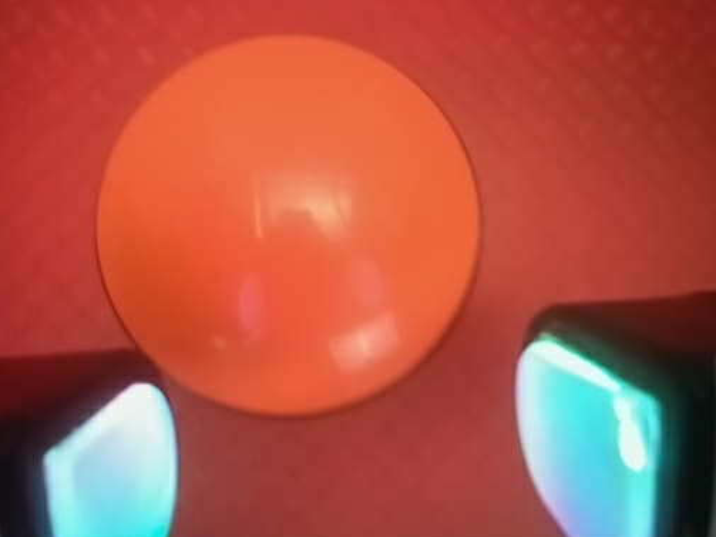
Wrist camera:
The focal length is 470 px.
please estimate depth for the orange button at x=289, y=217
(in meters) Just the number. Answer: 0.085
open gripper how much for the orange button at x=289, y=217, in meters? Just the number. Answer: 0.070
